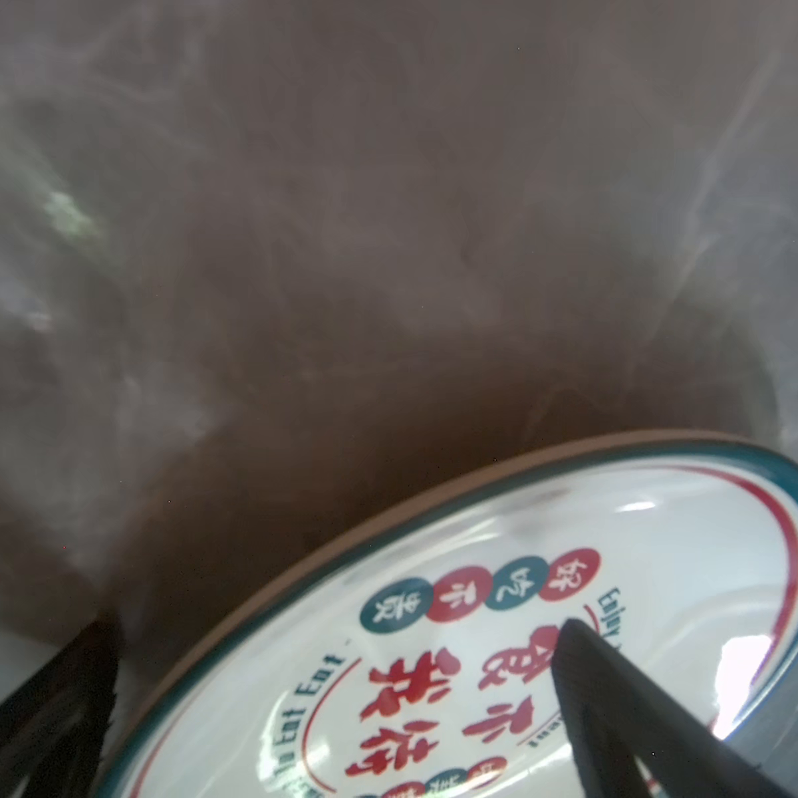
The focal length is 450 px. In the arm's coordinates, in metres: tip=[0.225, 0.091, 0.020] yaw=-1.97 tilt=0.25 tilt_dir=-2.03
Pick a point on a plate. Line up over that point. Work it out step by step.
Plate: pixel (370, 683)
Going straight down, the gripper lands at: (330, 634)
Gap right in the image: about 0.011 m
Gap up in the image: about -0.023 m
Image right, in the arm's axes = (cos(yaw), sin(yaw)) = (cos(-1.97), sin(-1.97)) = (-0.389, -0.921)
Image up, in the arm's axes = (-sin(yaw), cos(yaw)) = (0.921, -0.389)
Move = gap right * image right + gap up * image up = 0.011 * (-0.389, -0.921) + (-0.023) * (0.921, -0.389) = (-0.025, -0.001) m
Target = tip + move = (0.225, 0.091) + (-0.025, -0.001) = (0.200, 0.090) m
Length of the move = sqrt((-0.025)^2 + (-0.001)^2) = 0.025 m
Already lined up (within 0.02 m)? 0.025 >= 0.02, so no
